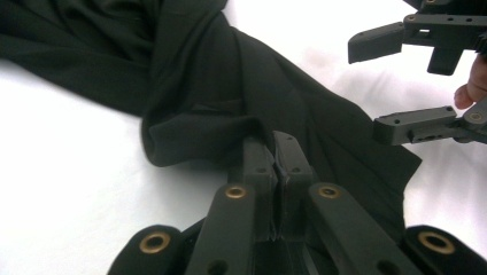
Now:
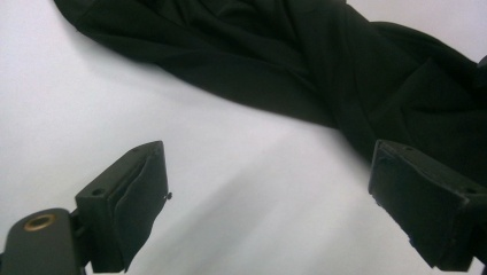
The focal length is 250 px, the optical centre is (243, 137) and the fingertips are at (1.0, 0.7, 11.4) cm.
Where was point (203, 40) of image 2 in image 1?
[76, 37]
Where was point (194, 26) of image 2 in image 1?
[70, 19]
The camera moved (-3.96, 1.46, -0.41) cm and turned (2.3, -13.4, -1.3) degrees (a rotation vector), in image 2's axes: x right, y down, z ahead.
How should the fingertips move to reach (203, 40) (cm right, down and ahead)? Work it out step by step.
Same point in image 1: (76, 37)
Lens distortion: small
Without the rotation = (76, 37) rotated by (-2.3, 13.4, 1.3) degrees = (154, 56)
Disparity in x = 154 − 203 = -49 px
Pixels from centre = 154 − 243 = -89 px
Depth = (focal length × move right − pixels from centre × move ahead) ÷ disparity = (250 × (-3.96) − (-89) × (-0.41)) ÷ (-49) = (-990 − 36.49) ÷ (-49) = -1026.49 ÷ (-49) = 20.9 cm
Right of the camera = (x − centre x) × depth ÷ focal length = (203 − 243) × 20.9 ÷ 250 = -3.3 cm
Down from the camera = (y − centre y) × depth ÷ focal length = (40 − 137) × 20.9 ÷ 250 = -8.1 cm
Offset = (right, down, depth) − fingertips = (-3.3, -8.1, 20.9) − (1.0, 0.7, 11.4) = (-4.3, -8.8, 9.5) cm
Is that point where the fingertips would close? no
